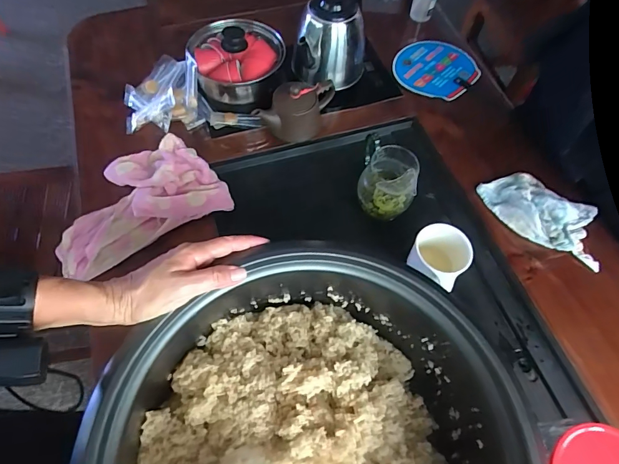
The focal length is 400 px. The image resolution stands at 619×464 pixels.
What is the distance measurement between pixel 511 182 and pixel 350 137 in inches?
10.48

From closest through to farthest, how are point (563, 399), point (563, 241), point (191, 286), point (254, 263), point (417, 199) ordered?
point (191, 286) → point (254, 263) → point (563, 399) → point (563, 241) → point (417, 199)

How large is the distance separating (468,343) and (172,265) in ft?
0.95

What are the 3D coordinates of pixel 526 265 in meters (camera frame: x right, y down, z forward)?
(0.314, 0.049, 0.572)

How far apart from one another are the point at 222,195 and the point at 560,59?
0.52m

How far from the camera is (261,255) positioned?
393 millimetres

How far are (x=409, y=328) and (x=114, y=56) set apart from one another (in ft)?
2.51

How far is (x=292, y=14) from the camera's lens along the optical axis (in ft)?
2.79

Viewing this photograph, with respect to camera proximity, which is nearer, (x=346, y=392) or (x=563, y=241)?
(x=346, y=392)

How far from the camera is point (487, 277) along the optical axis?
0.59 metres

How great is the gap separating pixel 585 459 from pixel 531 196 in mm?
371

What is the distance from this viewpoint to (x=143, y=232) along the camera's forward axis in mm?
572

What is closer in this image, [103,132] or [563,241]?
[563,241]

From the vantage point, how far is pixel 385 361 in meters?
0.47

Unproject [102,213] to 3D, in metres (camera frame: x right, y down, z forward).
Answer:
(-0.299, -0.027, 0.570)

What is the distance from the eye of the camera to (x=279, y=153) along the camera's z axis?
66.5 cm

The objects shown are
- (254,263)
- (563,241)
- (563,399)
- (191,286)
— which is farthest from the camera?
(563,241)

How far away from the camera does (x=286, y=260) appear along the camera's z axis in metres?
0.41

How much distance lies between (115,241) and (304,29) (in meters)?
0.45

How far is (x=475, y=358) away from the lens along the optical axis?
38.0cm

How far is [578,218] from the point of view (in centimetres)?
59.4

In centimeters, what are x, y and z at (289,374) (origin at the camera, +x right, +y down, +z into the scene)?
(-2.0, 14.2, 39.4)

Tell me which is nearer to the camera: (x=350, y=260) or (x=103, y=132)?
(x=350, y=260)
